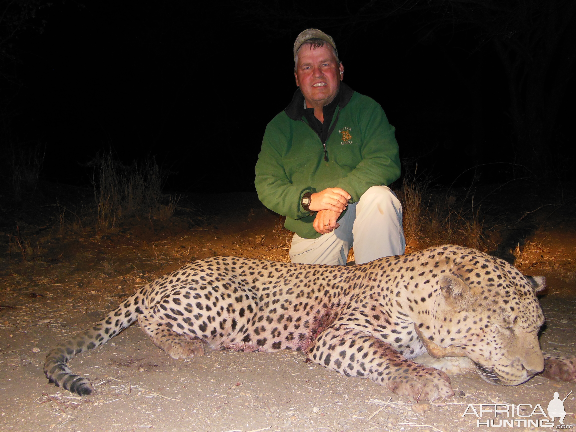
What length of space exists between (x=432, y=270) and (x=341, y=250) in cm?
160

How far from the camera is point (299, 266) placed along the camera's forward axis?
136 inches

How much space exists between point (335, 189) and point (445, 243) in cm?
282

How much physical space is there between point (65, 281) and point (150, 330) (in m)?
1.73

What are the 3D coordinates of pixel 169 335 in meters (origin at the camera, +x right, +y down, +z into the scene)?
(-0.78, 0.79, 3.09)

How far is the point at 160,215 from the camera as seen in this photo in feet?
21.8

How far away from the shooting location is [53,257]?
508 cm

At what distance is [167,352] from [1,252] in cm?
328

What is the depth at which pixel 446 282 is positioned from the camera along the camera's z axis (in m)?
2.51

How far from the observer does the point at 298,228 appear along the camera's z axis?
166 inches

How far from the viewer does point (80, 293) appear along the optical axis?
4141 millimetres

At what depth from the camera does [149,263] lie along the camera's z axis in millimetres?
5039

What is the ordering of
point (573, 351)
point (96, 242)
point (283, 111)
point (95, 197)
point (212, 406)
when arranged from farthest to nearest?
point (95, 197)
point (96, 242)
point (283, 111)
point (573, 351)
point (212, 406)

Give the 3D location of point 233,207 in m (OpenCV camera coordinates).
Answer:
(-0.97, -0.14, 8.31)

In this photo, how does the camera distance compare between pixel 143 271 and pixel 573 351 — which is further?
pixel 143 271

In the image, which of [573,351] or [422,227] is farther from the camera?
[422,227]

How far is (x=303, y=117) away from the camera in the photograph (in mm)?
4125

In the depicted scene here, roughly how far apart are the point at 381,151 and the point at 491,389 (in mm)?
1953

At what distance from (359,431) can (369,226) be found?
1786 millimetres

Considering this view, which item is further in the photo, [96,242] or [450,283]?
[96,242]

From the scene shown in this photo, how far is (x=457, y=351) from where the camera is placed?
2.61m

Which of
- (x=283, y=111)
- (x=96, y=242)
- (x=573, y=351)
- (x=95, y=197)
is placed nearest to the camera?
(x=573, y=351)

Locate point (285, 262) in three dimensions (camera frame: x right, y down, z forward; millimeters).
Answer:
(-21, 377, 3795)
